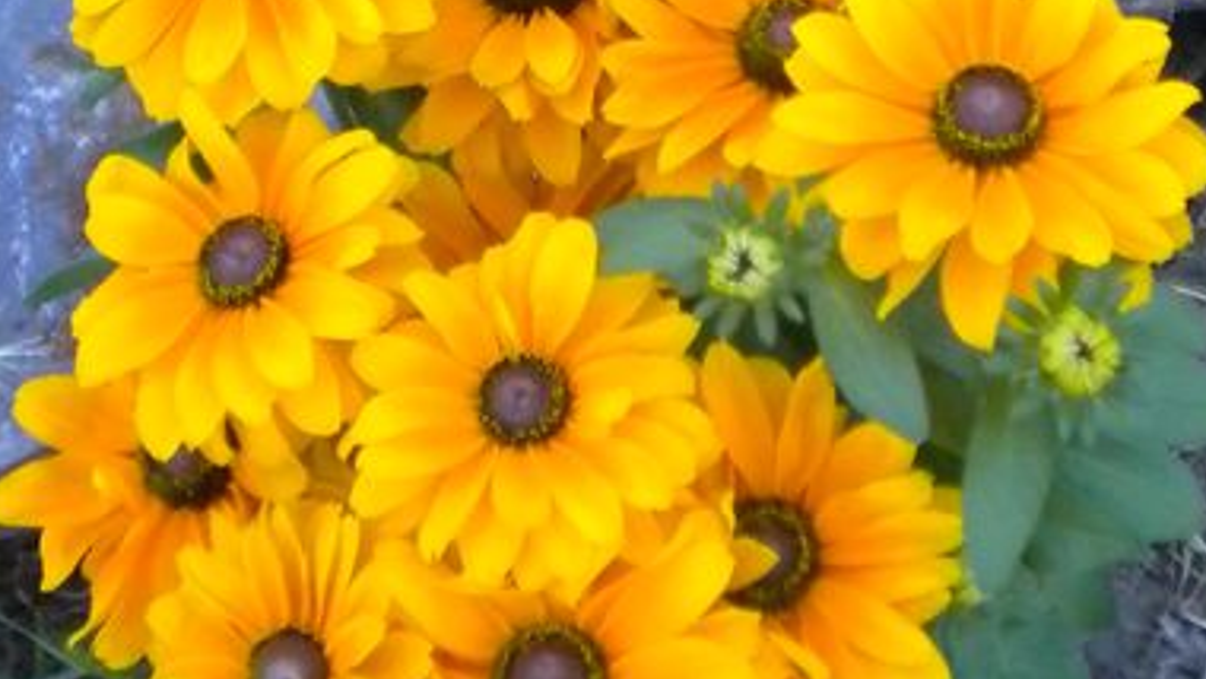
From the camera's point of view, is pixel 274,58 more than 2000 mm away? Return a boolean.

False

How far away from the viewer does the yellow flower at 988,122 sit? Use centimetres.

98.2 cm

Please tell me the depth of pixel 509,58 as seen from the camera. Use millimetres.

1054 mm

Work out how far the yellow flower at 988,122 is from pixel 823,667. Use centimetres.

12.6 cm

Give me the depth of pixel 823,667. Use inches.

39.7 in

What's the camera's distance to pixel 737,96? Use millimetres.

1023 mm

